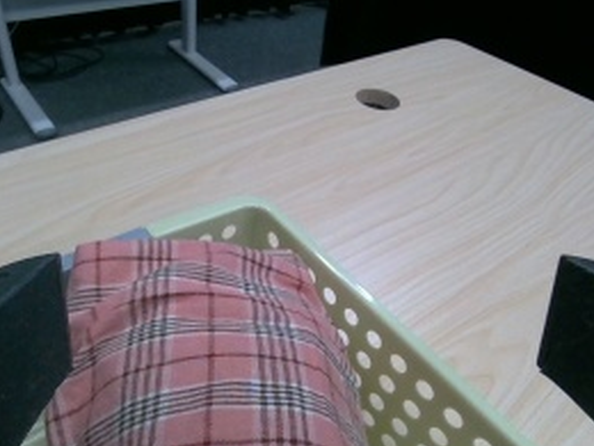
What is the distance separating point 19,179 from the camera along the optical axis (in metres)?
0.374

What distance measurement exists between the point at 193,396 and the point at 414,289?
0.232 metres

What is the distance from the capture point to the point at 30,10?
173.6cm

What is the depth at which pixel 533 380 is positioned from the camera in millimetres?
307

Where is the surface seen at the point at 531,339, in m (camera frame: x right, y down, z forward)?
(0.152, 0.076, 0.331)

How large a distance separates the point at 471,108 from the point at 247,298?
1.533 ft

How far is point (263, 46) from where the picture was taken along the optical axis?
2.406 meters

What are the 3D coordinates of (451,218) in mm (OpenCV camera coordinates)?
(125, -3, 416)

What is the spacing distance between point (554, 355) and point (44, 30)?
2455 mm

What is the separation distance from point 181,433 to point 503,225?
1.153 feet

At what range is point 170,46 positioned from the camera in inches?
88.21

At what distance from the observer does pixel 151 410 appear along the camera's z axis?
14.4cm

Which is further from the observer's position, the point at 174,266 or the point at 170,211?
the point at 170,211

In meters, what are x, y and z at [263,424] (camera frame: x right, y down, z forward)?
(-0.010, 0.059, 0.142)

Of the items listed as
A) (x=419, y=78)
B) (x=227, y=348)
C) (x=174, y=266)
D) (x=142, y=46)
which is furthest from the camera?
(x=142, y=46)

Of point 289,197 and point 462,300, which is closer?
point 462,300

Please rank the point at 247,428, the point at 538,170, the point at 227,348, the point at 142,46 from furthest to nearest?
the point at 142,46, the point at 538,170, the point at 227,348, the point at 247,428

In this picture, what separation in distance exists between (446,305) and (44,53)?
223.6 cm

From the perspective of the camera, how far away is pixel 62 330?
85mm

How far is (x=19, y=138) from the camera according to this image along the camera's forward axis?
5.340 feet

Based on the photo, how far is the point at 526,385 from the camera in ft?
0.994

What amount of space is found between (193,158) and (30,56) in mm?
2025

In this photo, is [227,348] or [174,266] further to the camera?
[174,266]
